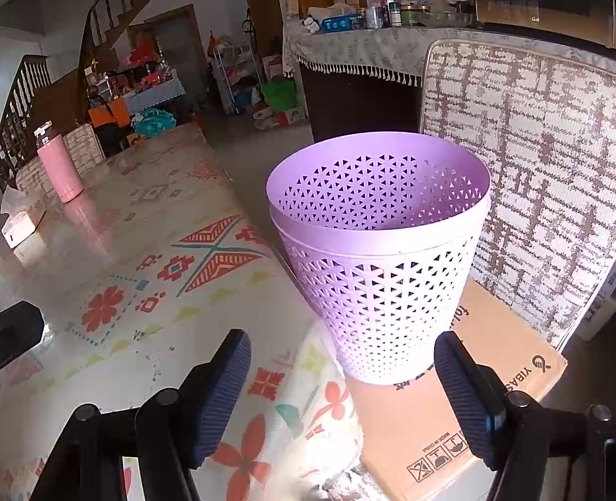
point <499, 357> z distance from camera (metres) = 0.352
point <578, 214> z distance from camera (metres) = 0.304
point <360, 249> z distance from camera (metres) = 0.210
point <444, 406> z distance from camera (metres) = 0.326
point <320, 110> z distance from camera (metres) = 1.628
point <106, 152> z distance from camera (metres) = 2.298
